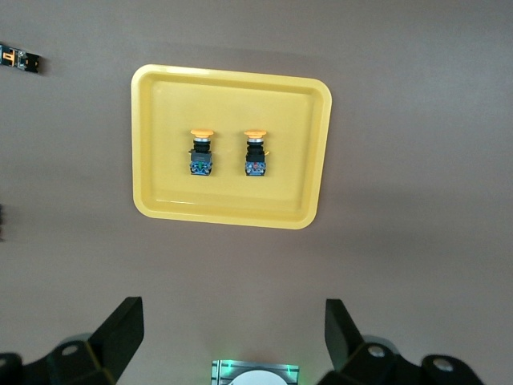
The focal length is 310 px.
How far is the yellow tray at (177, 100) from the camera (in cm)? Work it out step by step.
True size ≈ 33.2 cm
Edges: (132, 139), (323, 155)
Apparent size = √((323 − 132)² + (155 − 139)²) = 192 px
Depth = focal length × true size / apparent size = 310 × 33.2 / 192 = 53.6 cm
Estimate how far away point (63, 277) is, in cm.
63.6
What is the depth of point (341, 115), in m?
0.547
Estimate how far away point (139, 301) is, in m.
0.145
